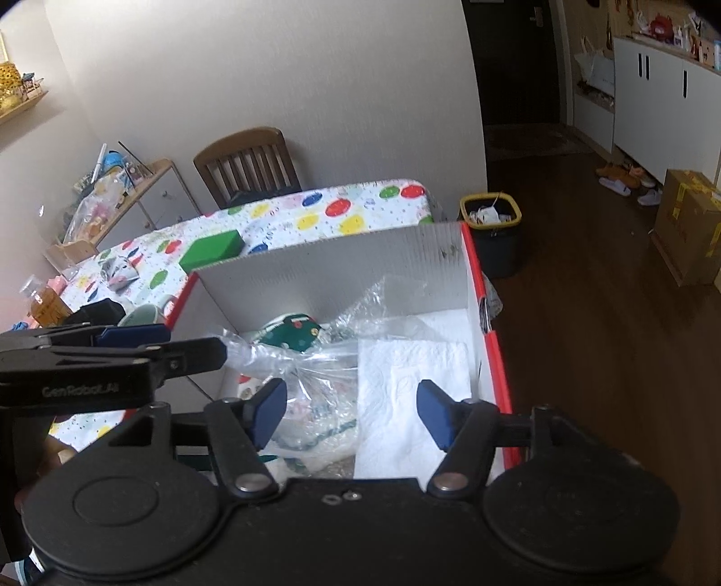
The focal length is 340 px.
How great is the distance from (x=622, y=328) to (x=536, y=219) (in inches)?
28.54

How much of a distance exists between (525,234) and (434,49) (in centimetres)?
91.8

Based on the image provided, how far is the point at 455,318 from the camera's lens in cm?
31.6

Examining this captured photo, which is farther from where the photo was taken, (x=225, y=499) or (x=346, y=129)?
(x=346, y=129)

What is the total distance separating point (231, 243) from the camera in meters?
0.485

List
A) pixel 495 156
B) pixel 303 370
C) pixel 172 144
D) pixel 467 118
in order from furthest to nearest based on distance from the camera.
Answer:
1. pixel 495 156
2. pixel 172 144
3. pixel 467 118
4. pixel 303 370

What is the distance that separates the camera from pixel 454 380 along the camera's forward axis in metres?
0.229

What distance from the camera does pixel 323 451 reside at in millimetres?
231

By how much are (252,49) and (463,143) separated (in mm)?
832

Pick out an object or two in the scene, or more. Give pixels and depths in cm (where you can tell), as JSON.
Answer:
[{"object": "box", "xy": [343, 270], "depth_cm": 30.1}, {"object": "flat tissue", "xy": [414, 374]}, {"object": "plastic bag", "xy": [310, 360], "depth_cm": 26.1}, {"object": "bin", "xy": [490, 230], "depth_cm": 110.2}]

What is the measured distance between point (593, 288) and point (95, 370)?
1451 mm

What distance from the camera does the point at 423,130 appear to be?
1.068 meters

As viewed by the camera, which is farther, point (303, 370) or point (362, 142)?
point (362, 142)

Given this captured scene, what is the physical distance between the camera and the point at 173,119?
3.413 ft

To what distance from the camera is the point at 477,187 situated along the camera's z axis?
1214mm

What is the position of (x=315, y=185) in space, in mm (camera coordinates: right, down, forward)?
(-150, -487, 1265)

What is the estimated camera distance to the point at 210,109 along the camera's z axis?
1.026m

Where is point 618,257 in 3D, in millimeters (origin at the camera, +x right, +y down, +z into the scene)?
(1186, -229, 1152)
